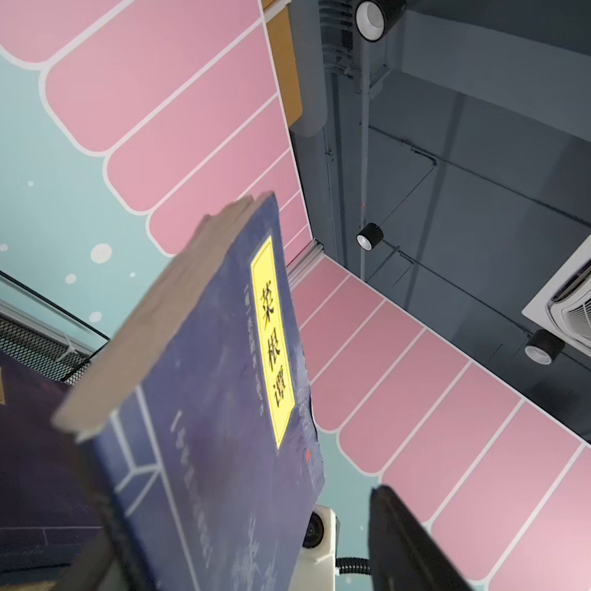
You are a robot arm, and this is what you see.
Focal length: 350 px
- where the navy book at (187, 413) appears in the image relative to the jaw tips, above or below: Above.
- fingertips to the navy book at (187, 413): 35 millimeters.
